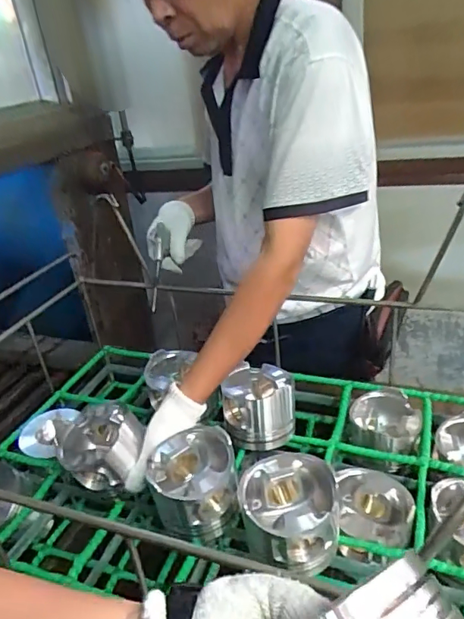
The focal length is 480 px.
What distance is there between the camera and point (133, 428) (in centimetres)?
70.0

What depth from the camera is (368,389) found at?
2.746 ft

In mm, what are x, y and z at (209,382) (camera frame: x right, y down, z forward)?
(-31, 103, 680)

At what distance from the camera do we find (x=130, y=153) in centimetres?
136.5

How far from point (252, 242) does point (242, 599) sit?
2.047ft

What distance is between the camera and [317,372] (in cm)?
91.2

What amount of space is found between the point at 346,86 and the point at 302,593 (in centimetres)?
61.3

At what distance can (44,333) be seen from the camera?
1237 mm

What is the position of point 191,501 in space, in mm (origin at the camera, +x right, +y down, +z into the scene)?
(-48, 225, 568)

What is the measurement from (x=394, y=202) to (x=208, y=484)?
876mm

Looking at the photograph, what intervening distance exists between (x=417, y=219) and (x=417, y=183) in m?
0.093

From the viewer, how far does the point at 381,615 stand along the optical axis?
23.7 cm

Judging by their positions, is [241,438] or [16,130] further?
[16,130]

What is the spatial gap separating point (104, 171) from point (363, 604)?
40.83 inches

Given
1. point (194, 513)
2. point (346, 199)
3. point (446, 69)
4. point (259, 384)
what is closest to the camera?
point (194, 513)

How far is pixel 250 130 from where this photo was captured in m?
0.731

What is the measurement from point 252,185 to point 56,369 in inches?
27.89

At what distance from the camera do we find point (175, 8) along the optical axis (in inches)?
27.25

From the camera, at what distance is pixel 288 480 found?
1.953 ft

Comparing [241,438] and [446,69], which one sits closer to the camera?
[241,438]

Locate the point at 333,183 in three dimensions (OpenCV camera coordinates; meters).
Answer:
(0.141, -0.173, 0.669)

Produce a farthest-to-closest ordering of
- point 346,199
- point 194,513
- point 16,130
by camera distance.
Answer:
point 16,130, point 346,199, point 194,513

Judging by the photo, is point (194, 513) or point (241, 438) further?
point (241, 438)
